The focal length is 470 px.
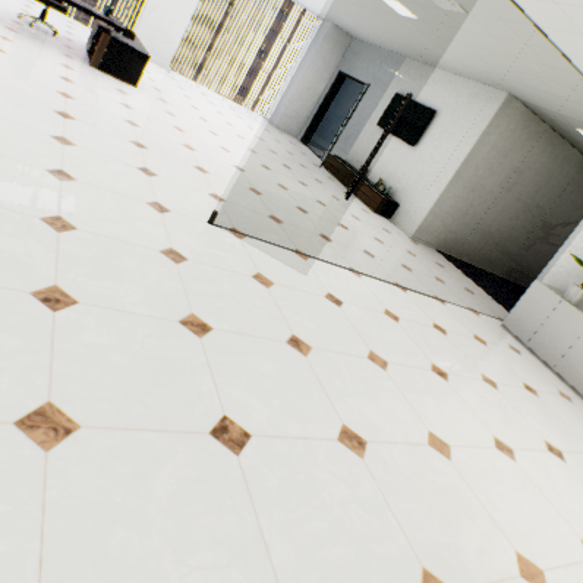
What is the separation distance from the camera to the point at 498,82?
23.4ft

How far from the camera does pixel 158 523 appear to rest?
171 centimetres

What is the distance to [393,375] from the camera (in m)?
3.53

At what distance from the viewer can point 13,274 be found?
2298 millimetres

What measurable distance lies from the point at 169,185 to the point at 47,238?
1.85m

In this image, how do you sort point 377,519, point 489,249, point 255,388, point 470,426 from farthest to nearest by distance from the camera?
1. point 489,249
2. point 470,426
3. point 255,388
4. point 377,519

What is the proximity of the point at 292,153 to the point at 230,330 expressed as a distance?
7760 mm

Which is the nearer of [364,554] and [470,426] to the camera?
[364,554]

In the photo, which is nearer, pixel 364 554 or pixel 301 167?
pixel 364 554

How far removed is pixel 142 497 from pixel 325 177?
27.5 ft

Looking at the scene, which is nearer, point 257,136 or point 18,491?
point 18,491

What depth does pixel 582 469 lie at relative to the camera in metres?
3.91

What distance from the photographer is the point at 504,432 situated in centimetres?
372

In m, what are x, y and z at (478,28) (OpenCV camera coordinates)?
(2.22, -3.13, 5.12)

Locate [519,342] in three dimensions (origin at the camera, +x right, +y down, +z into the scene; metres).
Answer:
(3.00, 0.63, 6.25)

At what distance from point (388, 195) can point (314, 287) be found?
18.9 ft

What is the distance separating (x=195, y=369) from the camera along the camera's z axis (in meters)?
2.43

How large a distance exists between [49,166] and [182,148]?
8.04 ft

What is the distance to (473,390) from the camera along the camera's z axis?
4097mm

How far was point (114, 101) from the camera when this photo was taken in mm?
5866

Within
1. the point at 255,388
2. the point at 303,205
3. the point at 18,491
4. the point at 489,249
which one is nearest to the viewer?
the point at 18,491

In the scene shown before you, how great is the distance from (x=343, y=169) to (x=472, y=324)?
5.22 m

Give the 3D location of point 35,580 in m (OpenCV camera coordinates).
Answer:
(-0.68, 0.76, 1.40)
